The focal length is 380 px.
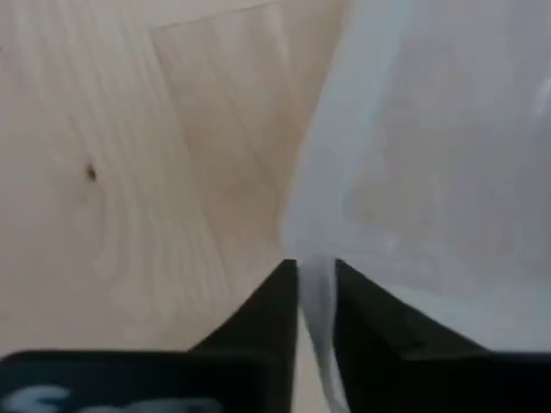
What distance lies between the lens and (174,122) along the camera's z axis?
130mm

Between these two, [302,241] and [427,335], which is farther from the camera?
[302,241]

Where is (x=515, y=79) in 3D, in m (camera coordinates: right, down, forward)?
(0.096, -0.051, 0.150)

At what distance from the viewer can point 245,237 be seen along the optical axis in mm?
145

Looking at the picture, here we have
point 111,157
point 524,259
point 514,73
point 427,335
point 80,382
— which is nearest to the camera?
point 80,382

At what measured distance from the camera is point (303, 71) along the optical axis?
0.444ft

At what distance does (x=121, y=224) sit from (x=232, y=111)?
5.6cm

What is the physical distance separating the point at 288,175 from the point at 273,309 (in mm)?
76

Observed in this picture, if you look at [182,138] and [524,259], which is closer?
[182,138]

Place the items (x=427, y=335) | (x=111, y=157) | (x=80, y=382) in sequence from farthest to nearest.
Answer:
(x=111, y=157) → (x=427, y=335) → (x=80, y=382)

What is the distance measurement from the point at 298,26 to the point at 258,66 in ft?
0.07

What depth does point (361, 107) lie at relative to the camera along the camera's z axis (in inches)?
5.55

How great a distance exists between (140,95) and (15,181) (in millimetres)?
50

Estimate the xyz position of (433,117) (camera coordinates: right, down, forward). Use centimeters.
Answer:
(6.1, -3.4, 14.7)

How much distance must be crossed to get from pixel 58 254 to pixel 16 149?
0.124 feet

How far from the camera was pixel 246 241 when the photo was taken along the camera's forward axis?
5.71 inches

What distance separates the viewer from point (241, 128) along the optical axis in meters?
0.14

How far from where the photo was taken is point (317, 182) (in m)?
0.14

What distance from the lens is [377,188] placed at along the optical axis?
14.9 centimetres

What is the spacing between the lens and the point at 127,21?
4.74 inches

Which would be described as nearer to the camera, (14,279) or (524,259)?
(14,279)

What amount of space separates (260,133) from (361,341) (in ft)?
0.28

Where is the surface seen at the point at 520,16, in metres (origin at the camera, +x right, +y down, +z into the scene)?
(0.094, -0.073, 0.145)
